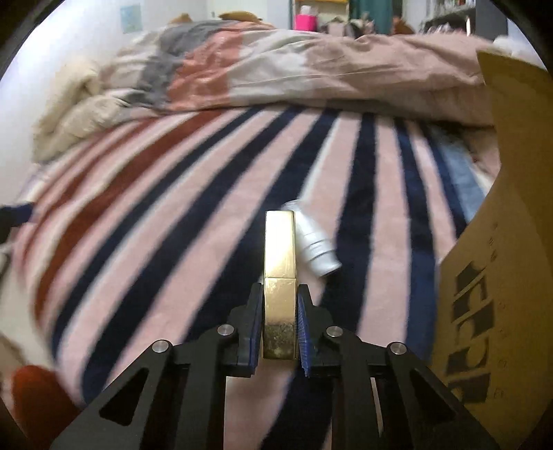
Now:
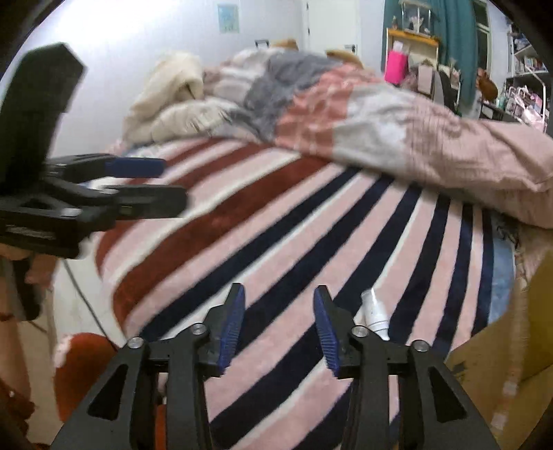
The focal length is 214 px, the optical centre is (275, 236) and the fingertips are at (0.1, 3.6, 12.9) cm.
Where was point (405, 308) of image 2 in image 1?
[352, 222]
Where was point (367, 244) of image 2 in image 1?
[276, 163]
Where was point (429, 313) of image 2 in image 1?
[387, 221]
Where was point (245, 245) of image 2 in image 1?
[134, 207]
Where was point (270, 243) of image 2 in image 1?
[157, 195]
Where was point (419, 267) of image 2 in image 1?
[356, 174]
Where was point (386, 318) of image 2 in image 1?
[326, 237]
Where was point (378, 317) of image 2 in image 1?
[315, 237]
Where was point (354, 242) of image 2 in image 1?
[259, 165]
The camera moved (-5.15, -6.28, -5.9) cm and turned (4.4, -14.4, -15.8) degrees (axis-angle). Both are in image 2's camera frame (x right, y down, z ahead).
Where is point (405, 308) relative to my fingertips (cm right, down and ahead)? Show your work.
In image 1: (352, 222)
Lens distortion: too large to triangulate
Estimated depth: about 21.3 cm
Right of the camera: about 15.7 cm
Down from the camera: about 8.8 cm
From the fingertips = (right, down, depth) - fingertips = (15.7, 8.8, 21.3) - (0.1, 3.6, 12.9) = (15.6, 5.2, 8.4) cm
Between the fingers? no
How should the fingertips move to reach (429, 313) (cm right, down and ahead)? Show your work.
In image 1: (387, 221)
Lens distortion: too large to triangulate
Estimated depth: about 20.3 cm
Right of the camera: about 19.1 cm
Down from the camera: about 9.7 cm
From the fingertips = (right, down, depth) - fingertips = (19.1, 9.7, 20.3) - (0.1, 3.6, 12.9) = (19.0, 6.1, 7.4) cm
Between the fingers? no
